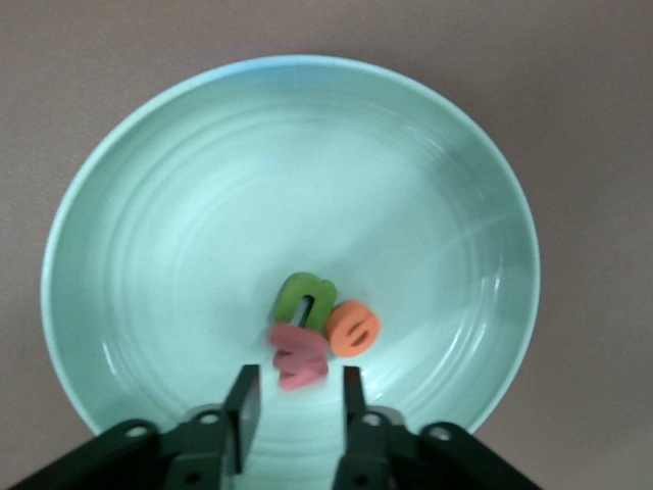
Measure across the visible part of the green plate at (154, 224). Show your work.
True size ≈ 19.3 cm
Edge pixels: (42, 273), (539, 273)
Size in the image = 539 - 42 = 497 px
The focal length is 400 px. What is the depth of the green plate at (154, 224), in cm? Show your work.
Depth = focal length * true size / size in the image = 400 * 19.3 / 497 = 15.5 cm
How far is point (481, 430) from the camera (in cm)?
22.0
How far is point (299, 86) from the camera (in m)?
0.141
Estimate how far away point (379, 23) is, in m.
0.155
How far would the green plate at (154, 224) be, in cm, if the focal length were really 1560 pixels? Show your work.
Depth = focal length * true size / size in the image = 1560 * 19.3 / 497 = 60.6 cm
